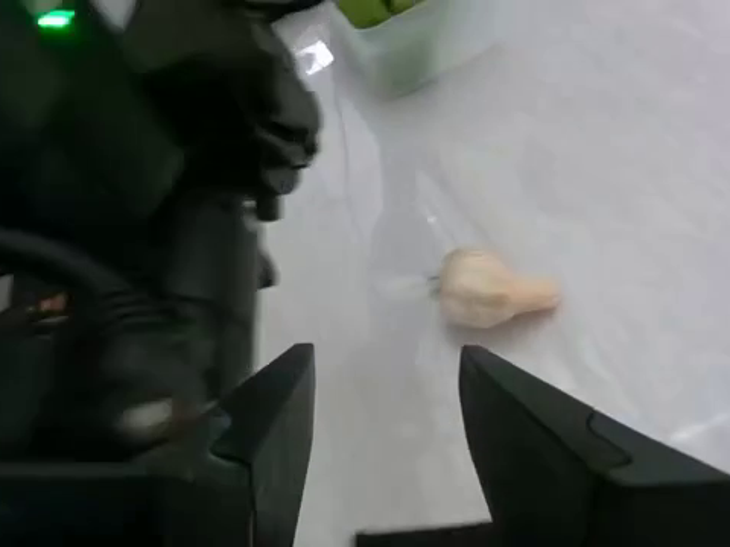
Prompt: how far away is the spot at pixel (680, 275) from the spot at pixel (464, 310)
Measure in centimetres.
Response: 11cm.

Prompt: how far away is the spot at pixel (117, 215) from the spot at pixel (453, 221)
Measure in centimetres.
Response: 24cm.

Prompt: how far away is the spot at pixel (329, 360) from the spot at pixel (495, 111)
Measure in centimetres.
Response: 22cm.

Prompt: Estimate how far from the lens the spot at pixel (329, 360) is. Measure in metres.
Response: 0.29m.

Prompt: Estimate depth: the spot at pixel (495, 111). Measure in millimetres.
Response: 371mm.

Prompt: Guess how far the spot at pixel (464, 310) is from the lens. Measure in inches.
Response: 10in.

